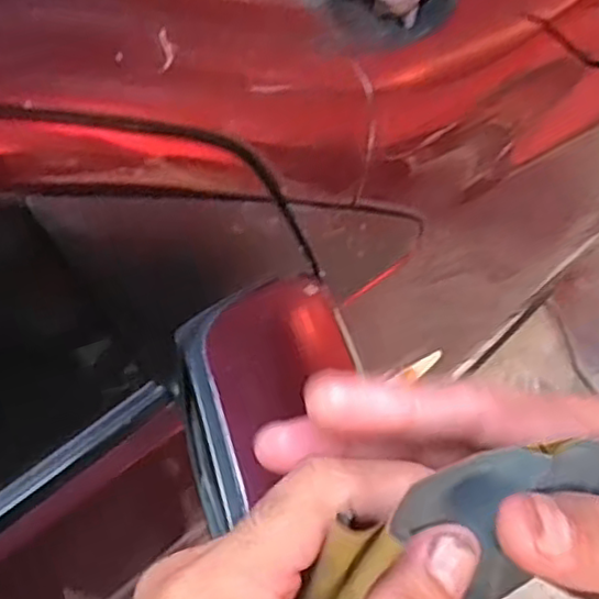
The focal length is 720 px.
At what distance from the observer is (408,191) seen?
2.483ft

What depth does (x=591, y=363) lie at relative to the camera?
1676mm

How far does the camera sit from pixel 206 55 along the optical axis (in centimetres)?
38.9

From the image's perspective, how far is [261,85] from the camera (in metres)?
0.41

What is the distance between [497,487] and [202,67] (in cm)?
27.2

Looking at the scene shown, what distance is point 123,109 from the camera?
1.127ft

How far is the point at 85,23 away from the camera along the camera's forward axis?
1.090ft

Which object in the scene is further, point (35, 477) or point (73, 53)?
point (35, 477)

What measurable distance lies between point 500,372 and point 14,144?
142.3 cm

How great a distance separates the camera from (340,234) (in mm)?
532

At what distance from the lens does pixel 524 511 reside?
0.604 ft

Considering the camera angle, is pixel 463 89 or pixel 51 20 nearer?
pixel 51 20

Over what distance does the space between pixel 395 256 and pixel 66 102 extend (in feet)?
1.13

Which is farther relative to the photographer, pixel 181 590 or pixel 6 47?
pixel 6 47

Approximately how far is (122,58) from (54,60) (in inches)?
1.40

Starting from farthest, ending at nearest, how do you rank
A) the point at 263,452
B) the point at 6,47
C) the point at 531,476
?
1. the point at 6,47
2. the point at 263,452
3. the point at 531,476

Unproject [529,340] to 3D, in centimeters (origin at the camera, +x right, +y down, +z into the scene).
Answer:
(51.3, 9.7, 167.1)

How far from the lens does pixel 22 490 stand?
443 mm

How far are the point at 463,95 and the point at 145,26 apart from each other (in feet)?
1.34

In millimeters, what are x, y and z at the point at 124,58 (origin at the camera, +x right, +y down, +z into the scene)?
(-82, -110, 343)

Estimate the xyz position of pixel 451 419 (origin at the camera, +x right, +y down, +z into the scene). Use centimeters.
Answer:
(4.4, 3.6, 21.3)

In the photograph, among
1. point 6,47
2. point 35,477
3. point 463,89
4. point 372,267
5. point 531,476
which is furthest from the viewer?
point 463,89

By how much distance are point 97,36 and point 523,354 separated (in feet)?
4.79
